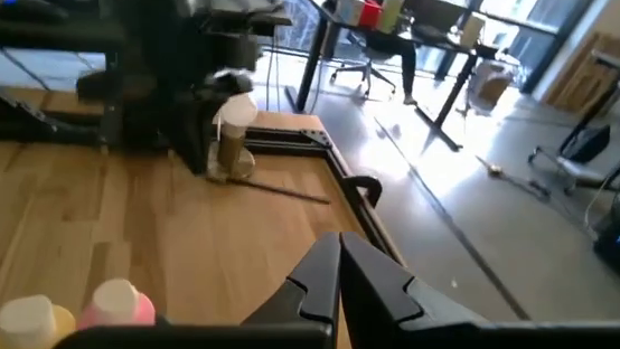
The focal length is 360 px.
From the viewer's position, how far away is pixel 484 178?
2792 mm

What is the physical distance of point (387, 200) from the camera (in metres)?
2.21

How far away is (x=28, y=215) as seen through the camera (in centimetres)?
46.9

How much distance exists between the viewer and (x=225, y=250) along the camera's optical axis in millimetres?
511

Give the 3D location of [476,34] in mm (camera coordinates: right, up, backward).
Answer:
(1174, 992, -2574)

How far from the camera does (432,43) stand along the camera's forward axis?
2456 mm

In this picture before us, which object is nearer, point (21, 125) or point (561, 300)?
point (21, 125)

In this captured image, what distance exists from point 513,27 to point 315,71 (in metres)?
3.14

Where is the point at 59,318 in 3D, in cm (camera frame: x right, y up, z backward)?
(-16.8, -9.7, -24.0)

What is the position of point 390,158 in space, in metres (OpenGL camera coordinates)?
(0.581, 0.117, -2.648)

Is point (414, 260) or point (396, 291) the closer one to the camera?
point (396, 291)

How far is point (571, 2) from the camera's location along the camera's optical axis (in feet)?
14.18

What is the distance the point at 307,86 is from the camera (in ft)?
9.01

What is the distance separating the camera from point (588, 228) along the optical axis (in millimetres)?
2589

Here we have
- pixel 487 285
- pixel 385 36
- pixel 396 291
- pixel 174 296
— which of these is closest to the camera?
pixel 396 291

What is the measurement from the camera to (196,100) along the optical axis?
34.5 cm

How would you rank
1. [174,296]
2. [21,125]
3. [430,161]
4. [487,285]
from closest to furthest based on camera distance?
[174,296]
[21,125]
[487,285]
[430,161]

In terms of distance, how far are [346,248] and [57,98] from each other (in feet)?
2.59

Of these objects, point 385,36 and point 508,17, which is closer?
point 385,36

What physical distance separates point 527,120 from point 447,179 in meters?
2.32

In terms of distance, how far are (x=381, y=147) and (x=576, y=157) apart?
1.78m

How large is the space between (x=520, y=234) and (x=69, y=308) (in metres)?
2.51

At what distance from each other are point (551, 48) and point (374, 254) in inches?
226.93
